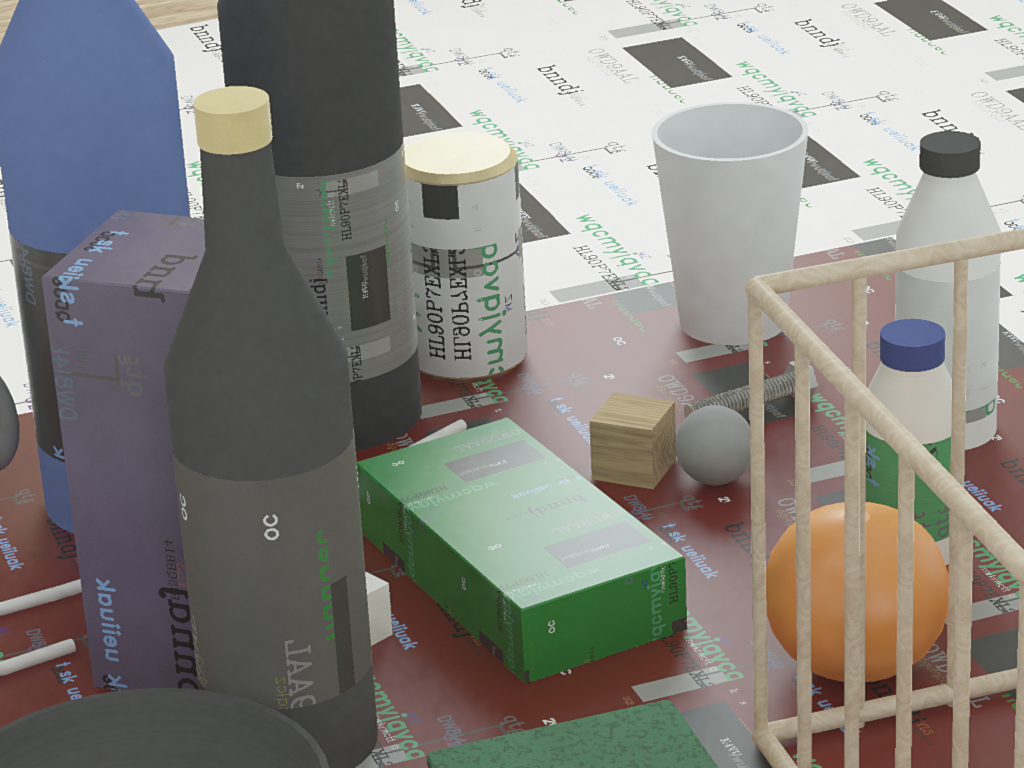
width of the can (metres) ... 0.06
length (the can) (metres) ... 0.13
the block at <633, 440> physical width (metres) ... 0.05
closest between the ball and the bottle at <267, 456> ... bottle
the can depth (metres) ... 1.62
